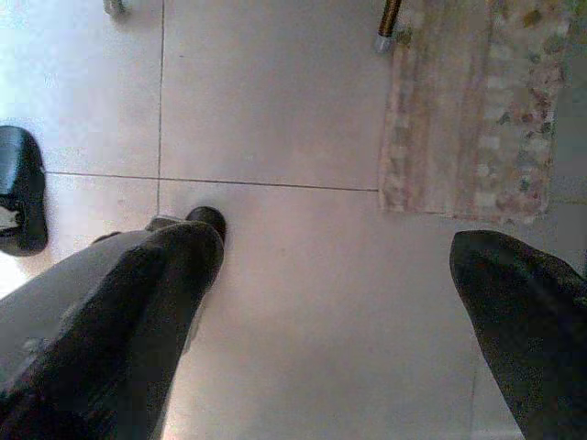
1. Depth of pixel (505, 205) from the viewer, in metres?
0.653
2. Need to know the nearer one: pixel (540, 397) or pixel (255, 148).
pixel (540, 397)
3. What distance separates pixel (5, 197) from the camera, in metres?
0.537
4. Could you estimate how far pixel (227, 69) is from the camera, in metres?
0.586
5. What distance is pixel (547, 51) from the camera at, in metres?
0.613
